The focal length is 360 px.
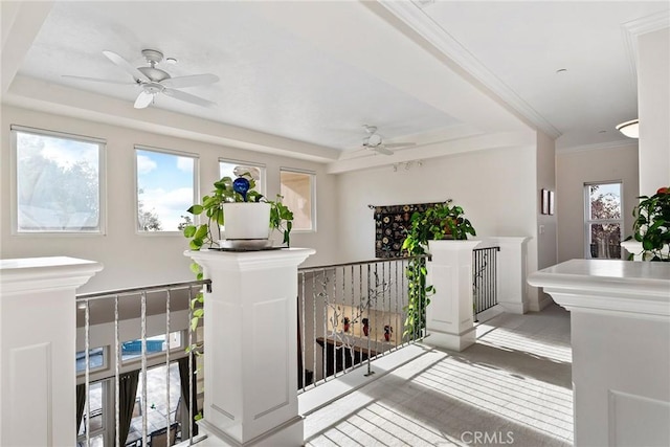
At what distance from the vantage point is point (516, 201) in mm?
5121

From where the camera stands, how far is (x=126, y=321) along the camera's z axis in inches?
190

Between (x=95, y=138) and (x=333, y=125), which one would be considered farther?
(x=333, y=125)

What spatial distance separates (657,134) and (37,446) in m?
3.64

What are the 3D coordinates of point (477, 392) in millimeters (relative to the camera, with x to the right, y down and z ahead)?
(930, 1097, 2318)

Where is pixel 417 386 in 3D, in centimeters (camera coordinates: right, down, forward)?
(55, 110, 240)

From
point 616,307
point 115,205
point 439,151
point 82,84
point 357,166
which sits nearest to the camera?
point 616,307

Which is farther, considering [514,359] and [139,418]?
[139,418]

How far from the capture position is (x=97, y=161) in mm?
4457

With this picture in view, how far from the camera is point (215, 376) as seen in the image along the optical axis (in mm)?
1673

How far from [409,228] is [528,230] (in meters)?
1.81

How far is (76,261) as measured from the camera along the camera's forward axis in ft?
3.78

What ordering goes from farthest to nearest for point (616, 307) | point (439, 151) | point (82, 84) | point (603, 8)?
point (439, 151), point (82, 84), point (603, 8), point (616, 307)

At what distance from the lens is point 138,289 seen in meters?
1.47

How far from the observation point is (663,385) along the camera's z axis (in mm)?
675

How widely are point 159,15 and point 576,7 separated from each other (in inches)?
111

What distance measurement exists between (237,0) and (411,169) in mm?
4573

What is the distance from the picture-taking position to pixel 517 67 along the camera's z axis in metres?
3.15

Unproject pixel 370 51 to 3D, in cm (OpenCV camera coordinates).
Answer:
(25, -121, 251)

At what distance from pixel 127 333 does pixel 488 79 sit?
210 inches

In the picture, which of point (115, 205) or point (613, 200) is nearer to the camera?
point (115, 205)

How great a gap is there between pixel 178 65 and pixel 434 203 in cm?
432

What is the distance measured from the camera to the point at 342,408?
2.12 meters
